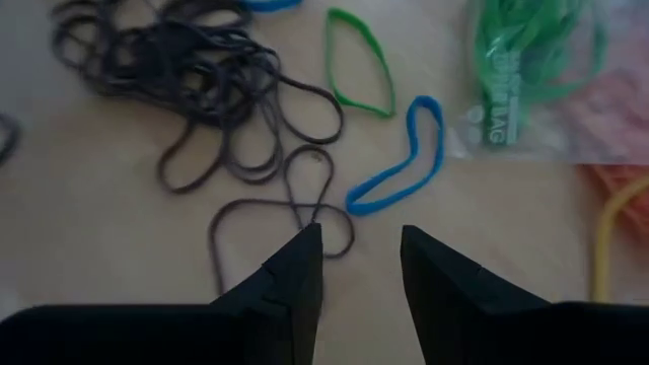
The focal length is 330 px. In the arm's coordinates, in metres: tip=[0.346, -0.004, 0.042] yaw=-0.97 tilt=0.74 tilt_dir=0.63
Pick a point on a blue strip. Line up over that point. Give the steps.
Blue strip: at (361, 209)
Spot straight below the gripper: (353, 261)
Gap right in the picture ≈ 0.005 m
Gap up in the picture ≈ 0.025 m
Picture right, in the arm's axes = (cos(yaw), sin(yaw)) = (cos(-0.97), sin(-0.97)) = (0.565, -0.825)
Picture up, in the arm's axes = (-sin(yaw), cos(yaw)) = (0.825, 0.565)
Move = gap right × picture right + gap up × picture up = 0.005 × (0.565, -0.825) + 0.025 × (0.825, 0.565) = (0.023, 0.010) m
Target = tip + move = (0.346, -0.004) + (0.023, 0.010) = (0.369, 0.006) m
Length of the move = √(0.023² + 0.010²) = 0.025 m
Lined up before moving (within 0.02 m)? 0.025 ≥ 0.02, so no
